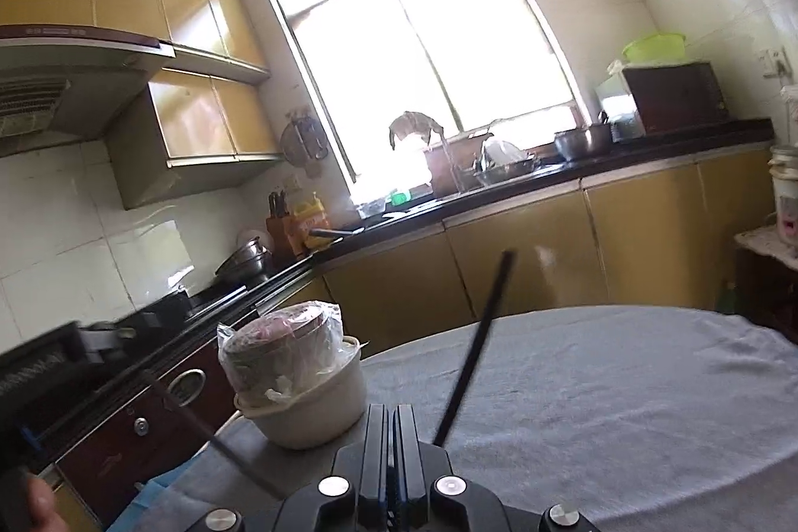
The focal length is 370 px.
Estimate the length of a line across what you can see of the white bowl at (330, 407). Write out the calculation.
Actual size ≈ 14.4 cm
Edges: (261, 431), (362, 375)
Size in the image = √((362 − 261)² + (431 − 375)²) = 115 px
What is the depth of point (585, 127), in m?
1.07
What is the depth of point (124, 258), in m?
1.05
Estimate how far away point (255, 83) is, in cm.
146.8
